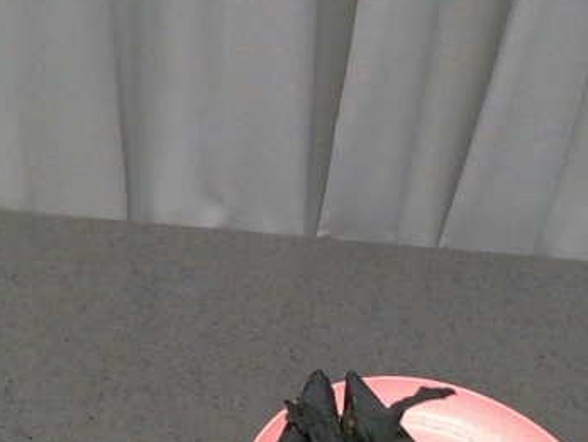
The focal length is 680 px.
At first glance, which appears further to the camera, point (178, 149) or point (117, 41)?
point (178, 149)

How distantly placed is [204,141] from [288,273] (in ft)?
0.514

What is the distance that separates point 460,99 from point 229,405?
0.359 m

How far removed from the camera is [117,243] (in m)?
0.677

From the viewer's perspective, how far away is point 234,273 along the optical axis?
0.644 meters

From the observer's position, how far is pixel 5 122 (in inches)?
26.37

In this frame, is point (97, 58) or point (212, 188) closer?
point (97, 58)

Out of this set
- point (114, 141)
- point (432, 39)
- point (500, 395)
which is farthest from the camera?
point (114, 141)

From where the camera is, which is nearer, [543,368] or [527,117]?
[543,368]

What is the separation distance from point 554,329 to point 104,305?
401mm

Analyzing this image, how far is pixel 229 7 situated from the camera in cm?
60.8

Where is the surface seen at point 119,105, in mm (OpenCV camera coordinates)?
(-171, -112, 664)

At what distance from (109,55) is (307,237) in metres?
0.267

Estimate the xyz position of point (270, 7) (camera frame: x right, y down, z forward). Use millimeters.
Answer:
(-22, -186, 606)

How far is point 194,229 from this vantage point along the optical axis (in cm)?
71.5

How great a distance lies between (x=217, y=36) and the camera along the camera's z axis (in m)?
0.624

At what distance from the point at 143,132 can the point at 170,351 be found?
0.247m

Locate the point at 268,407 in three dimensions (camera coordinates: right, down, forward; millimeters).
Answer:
(-19, 137, 488)

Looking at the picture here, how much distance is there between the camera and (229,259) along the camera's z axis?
0.665m

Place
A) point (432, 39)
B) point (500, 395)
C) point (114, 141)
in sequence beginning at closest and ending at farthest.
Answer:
point (500, 395), point (432, 39), point (114, 141)

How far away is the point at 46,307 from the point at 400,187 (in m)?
0.362

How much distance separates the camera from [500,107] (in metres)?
0.631

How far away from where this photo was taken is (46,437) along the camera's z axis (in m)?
0.443
